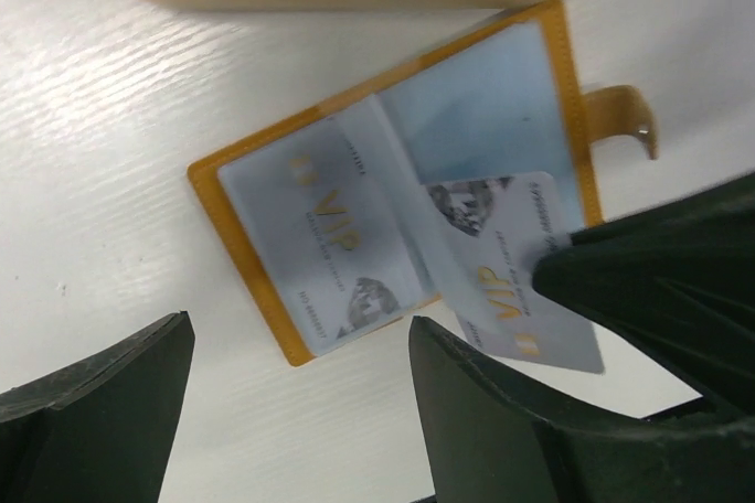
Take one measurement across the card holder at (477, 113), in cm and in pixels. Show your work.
Actual span ≈ 18.7 cm
Edge pixels: (249, 289), (644, 101)
Span in pixels = √((644 − 249)² + (289 − 101)²) = 437 px
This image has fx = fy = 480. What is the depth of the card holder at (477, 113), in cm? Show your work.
Distance from the camera = focal length × actual span / span in pixels = 480 × 18.7 / 437 = 20.5 cm
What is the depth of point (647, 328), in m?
0.134
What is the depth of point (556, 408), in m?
0.077
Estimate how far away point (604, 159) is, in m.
0.212
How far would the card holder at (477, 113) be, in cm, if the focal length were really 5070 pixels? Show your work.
Distance from the camera = focal length × actual span / span in pixels = 5070 × 18.7 / 437 = 217.0 cm
